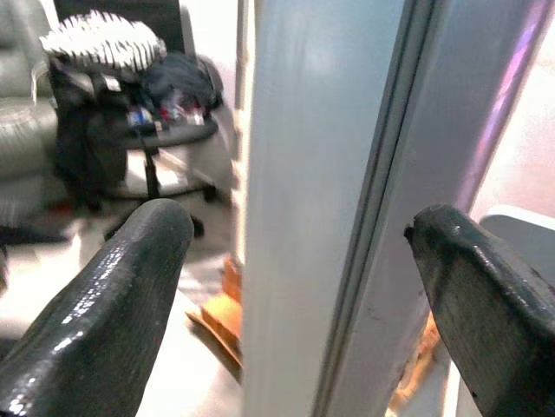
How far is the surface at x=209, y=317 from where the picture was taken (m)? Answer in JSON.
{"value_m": 0.954}

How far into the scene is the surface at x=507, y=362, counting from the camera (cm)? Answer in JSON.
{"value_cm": 6.2}

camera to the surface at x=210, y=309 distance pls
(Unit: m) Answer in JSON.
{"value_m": 0.965}

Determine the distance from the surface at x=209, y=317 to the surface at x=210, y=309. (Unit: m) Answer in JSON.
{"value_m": 0.021}

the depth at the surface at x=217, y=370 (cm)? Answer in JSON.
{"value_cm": 89.5}

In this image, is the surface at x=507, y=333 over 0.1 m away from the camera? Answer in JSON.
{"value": false}

